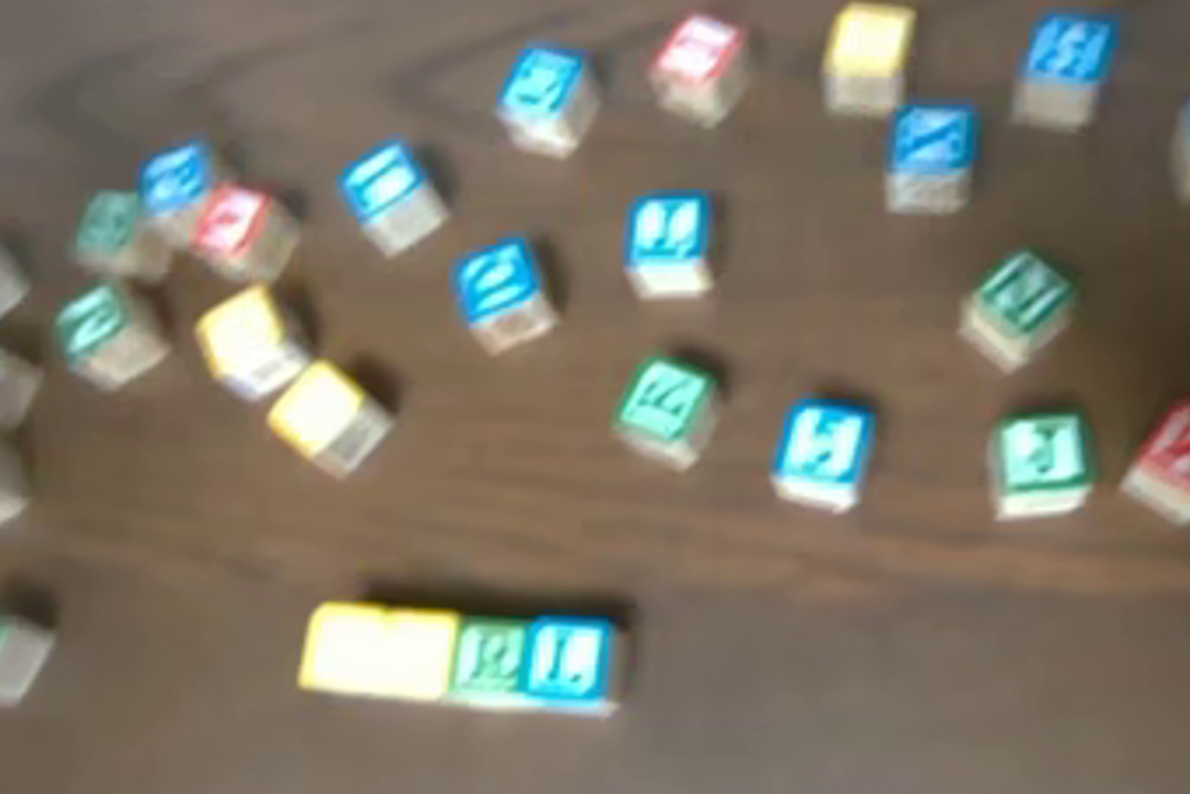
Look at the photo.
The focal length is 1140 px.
### the blue-topped cube at [824, 456] broader than 1 centimeter
Yes.

### Planning a pinch grasp on the green-framed cube at [1041, 442]: how wide is it?
3.7 centimeters wide.

### I want to know how far the blue-topped cube at [824, 456] is from the camera.
Roughly 43.3 centimeters.

### how far is the blue-topped cube at [824, 456] from the green-framed cube at [1041, 442] in real life
I get 8.1 centimeters.

